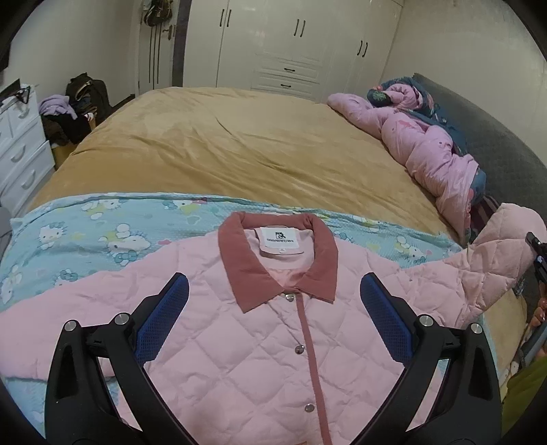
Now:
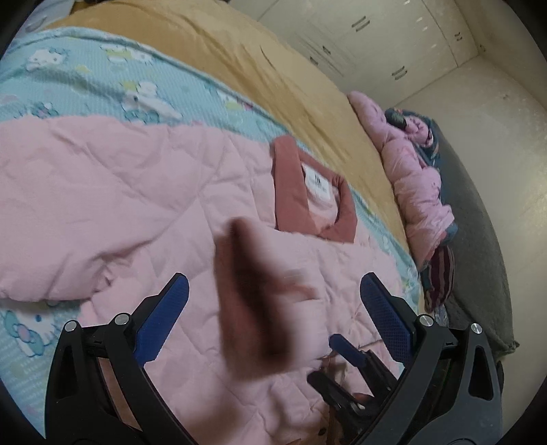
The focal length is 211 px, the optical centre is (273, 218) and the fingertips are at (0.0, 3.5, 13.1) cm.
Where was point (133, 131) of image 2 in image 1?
[117, 278]
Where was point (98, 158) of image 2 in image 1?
[104, 301]
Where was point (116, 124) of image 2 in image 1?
[107, 275]
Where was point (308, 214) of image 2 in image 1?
[269, 278]
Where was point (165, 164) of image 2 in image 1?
[141, 290]
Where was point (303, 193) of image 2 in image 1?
[256, 262]
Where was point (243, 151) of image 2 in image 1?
[190, 254]
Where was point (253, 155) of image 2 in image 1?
[198, 254]
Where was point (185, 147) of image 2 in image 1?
[149, 273]
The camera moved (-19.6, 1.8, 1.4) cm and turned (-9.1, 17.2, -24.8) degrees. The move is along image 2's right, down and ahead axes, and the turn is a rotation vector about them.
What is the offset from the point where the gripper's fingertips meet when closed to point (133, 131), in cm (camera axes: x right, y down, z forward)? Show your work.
Same point in image 1: (117, 278)
Lens distortion: too large to triangulate
Estimated depth ~ 16.9 cm
Right of the camera ~ -14.4 cm
Down from the camera ~ -8.9 cm
From the fingertips = (right, down, depth) - fingertips = (-14.4, -8.9, 16.9) - (0.0, 3.5, 13.1) = (-14.4, -12.4, 3.8) cm
Between the fingers? no
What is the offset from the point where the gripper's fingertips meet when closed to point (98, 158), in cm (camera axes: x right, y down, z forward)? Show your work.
Same point in image 1: (104, 301)
Lens distortion: too large to triangulate
Estimated depth ~ 13.7 cm
Right of the camera ~ -15.9 cm
Down from the camera ~ -5.5 cm
From the fingertips = (right, down, depth) - fingertips = (-15.9, -5.5, 13.7) - (0.0, 3.5, 13.1) = (-15.9, -9.0, 0.6) cm
Between the fingers? no
